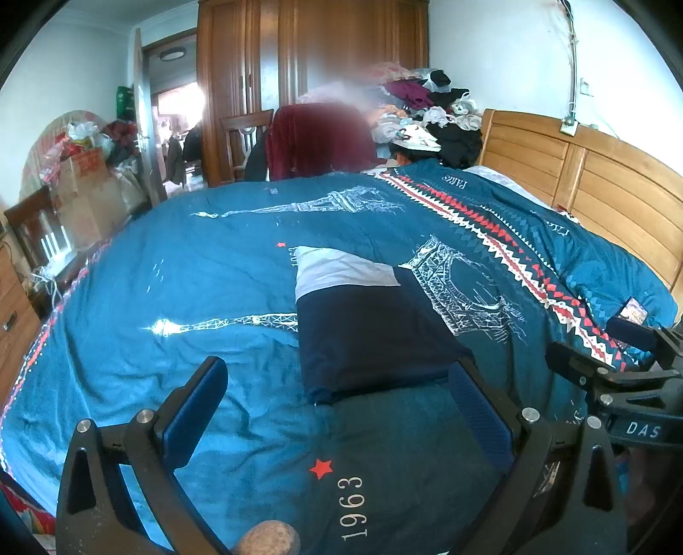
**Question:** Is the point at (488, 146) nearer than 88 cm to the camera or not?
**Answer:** no

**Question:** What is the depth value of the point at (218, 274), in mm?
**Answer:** 586 mm

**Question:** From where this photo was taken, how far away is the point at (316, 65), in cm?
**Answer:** 159.4 cm

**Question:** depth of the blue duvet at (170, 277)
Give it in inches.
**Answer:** 22.2 in

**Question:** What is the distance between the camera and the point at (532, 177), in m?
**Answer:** 0.975 m

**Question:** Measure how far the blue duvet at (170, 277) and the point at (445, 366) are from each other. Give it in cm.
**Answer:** 63.4 cm

